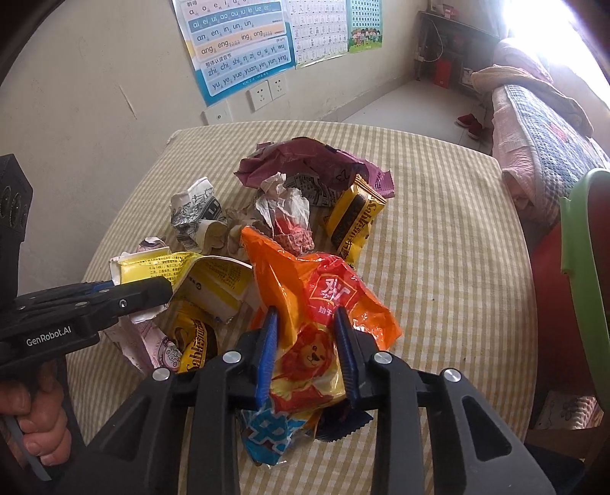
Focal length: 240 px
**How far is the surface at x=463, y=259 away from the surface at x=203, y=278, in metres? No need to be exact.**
about 0.22 m

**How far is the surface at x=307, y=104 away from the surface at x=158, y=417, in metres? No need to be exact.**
about 1.08 m

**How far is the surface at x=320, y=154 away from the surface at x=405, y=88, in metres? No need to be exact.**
about 1.89 m

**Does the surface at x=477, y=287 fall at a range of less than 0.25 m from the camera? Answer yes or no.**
yes

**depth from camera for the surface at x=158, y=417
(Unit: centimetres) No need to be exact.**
about 4 cm

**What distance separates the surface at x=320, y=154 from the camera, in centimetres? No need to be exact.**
about 17 cm

